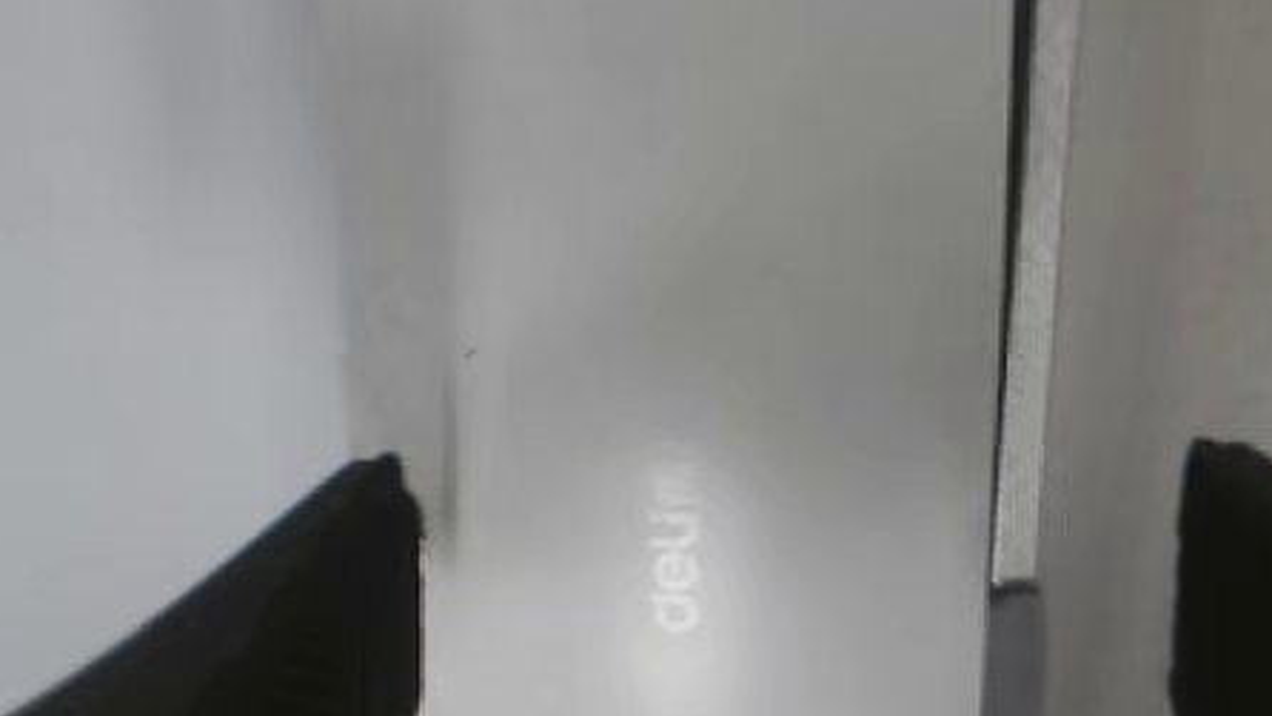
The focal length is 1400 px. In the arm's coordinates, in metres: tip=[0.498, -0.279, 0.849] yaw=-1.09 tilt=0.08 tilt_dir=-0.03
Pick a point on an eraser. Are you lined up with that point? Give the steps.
Eraser: at (688, 312)
Spot straight below the gripper: (780, 441)
Offset right in the picture ≈ -0.009 m
Offset up in the picture ≈ 0.014 m
Picture right, in the arm's axes = (cos(yaw), sin(yaw)) = (cos(-1.09), sin(-1.09)) = (0.462, -0.887)
Picture up, in the arm's axes = (-sin(yaw), cos(yaw)) = (0.887, 0.462)
Move = offset right · picture right + offset up · picture up = -0.009 · (0.462, -0.887) + 0.014 · (0.887, 0.462) = (0.008, 0.014) m
Target = tip + move = (0.498, -0.279) + (0.008, 0.014) = (0.506, -0.265) m
Distance to move = √(0.008² + 0.014²) = 0.016 m
Lined up (within 0.02 m)? 0.016 < 0.02, so yes
